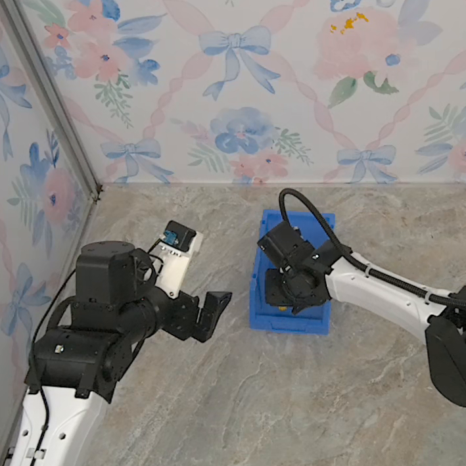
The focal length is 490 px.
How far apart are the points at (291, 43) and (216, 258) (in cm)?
47.9
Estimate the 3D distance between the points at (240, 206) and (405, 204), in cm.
40.1
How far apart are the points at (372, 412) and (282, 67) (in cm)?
69.9
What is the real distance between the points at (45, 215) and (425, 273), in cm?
83.2
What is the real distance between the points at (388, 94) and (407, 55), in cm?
9.4
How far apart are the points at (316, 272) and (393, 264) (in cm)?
41.3
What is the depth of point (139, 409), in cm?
88.1
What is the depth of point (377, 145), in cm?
117.0
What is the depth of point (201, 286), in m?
1.046
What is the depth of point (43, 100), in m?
1.021
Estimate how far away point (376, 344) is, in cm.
96.1
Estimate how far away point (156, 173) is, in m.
1.240
